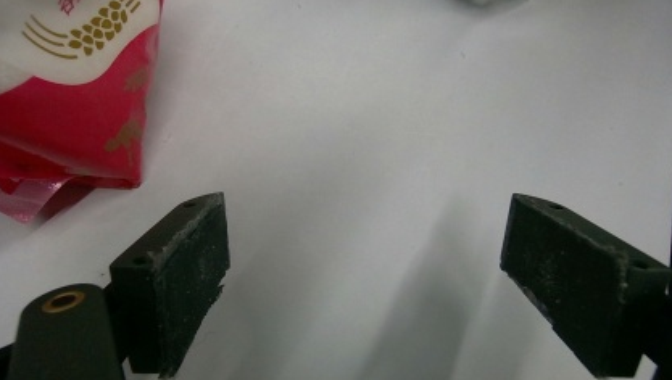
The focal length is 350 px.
### Now determine: point <321, 306> or point <437, 86>, which is farther from the camera?
Point <437, 86>.

### What's the extra depth of point <414, 68> beyond point <495, 261>?
Estimated 4.6 cm.

### Please report the distance between the lens and point <110, 210>.
I'd estimate 11.9 cm.

### Estimate the distance that separates point <110, 210> and point <414, 68>.
Approximately 14.3 cm.

### Is the gap between the camera and point <382, 116> smaller than 9.4 cm?
No

### Would point <152, 319> be more than 8.4 cm from the camera in this shot?
No

